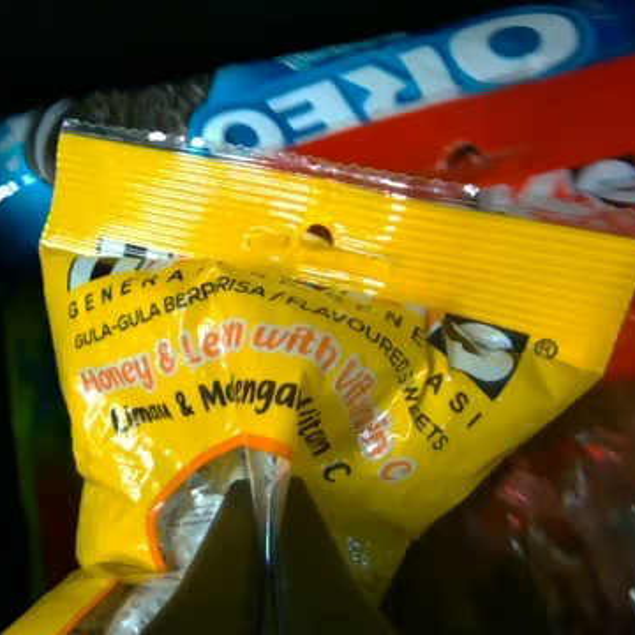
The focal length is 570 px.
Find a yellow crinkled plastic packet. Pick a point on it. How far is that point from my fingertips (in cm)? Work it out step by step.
Where the fingertips would meet: pixel (258, 524), depth ≈ 9.5 cm
Yellow crinkled plastic packet: pixel (247, 267), depth ≈ 9.9 cm
Ahead = object depth - fingertip depth = 9.9 - 9.5 = 0.4 cm
Right of the fingertips ≈ -0.2 cm
Down from the fingertips ≈ -4.3 cm
Distance = √(ahead² + right² + down²) = √(0.4² + (-0.2)² + (-4.3)²) = 4.3 cm
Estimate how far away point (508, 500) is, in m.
0.103
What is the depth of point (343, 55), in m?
0.130
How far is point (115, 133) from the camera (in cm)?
10.5
